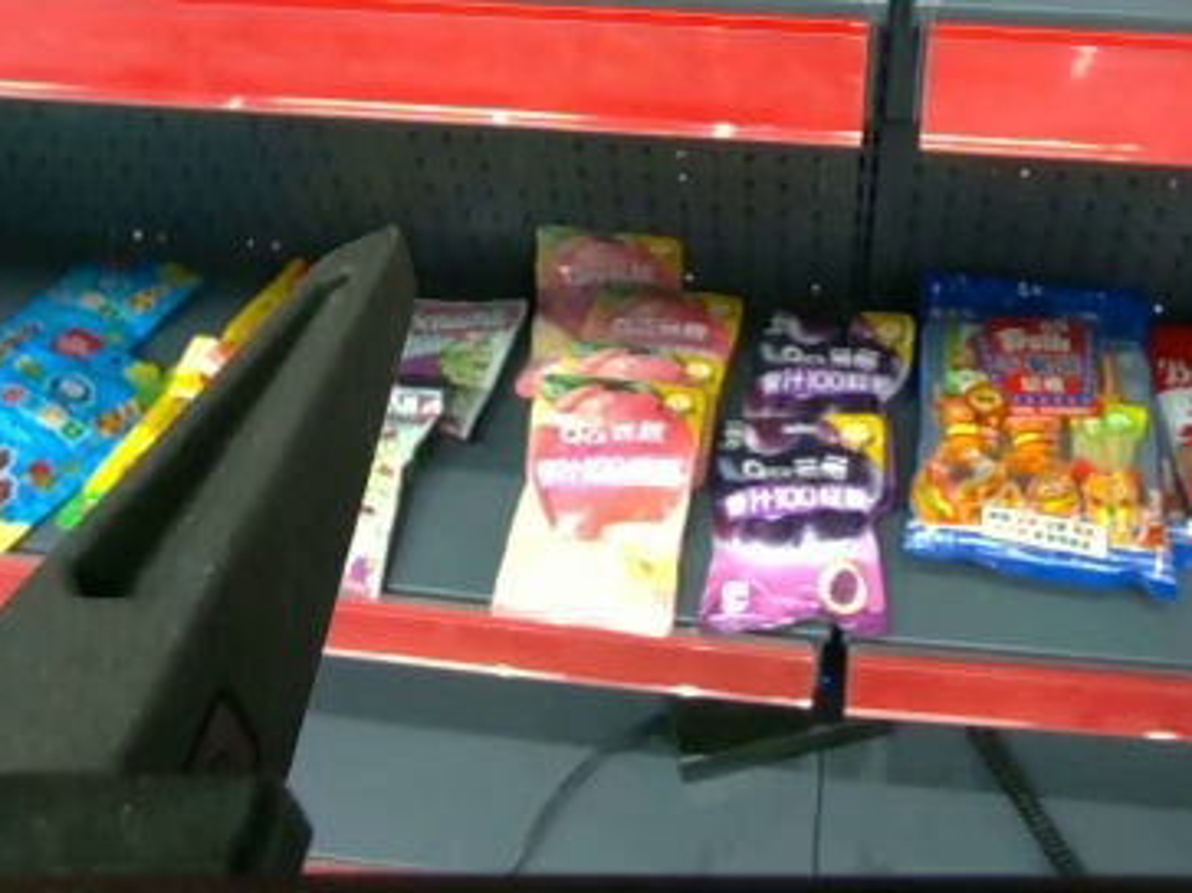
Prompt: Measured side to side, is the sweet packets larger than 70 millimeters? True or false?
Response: True.

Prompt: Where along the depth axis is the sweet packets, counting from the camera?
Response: Approx. 685 millimeters.

